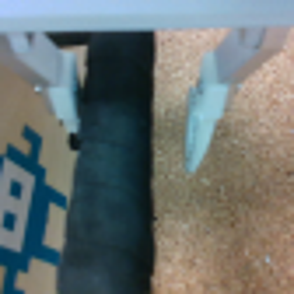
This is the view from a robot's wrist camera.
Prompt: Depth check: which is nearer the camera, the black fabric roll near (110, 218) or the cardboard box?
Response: black fabric roll

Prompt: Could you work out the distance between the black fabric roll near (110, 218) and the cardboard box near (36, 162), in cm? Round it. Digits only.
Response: 10

